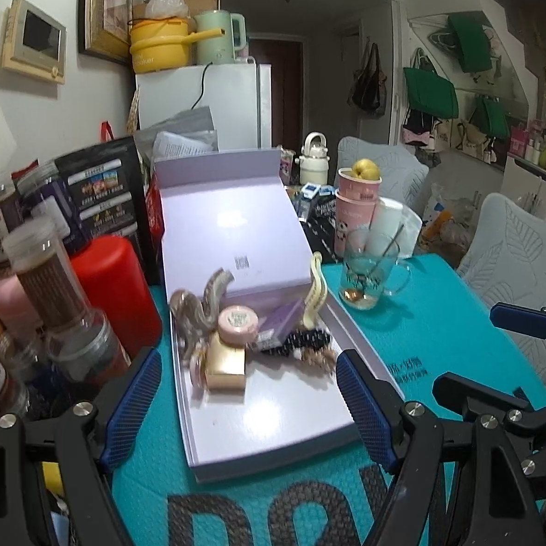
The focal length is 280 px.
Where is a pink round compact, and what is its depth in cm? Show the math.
Pixel: (238, 322)
Edges: (218, 325), (258, 325)
Size in the image = 258 − 218 = 40 px
Physical size ≈ 4.7 cm
Depth = focal length × physical size ÷ size in the image = 280 × 4.7 ÷ 40 = 32.9 cm
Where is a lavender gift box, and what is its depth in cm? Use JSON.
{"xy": [228, 211], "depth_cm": 45.3}
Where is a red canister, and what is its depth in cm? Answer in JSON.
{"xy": [109, 270], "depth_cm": 29.3}
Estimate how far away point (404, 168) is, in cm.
65.8
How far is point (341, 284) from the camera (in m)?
0.45
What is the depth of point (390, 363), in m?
0.34
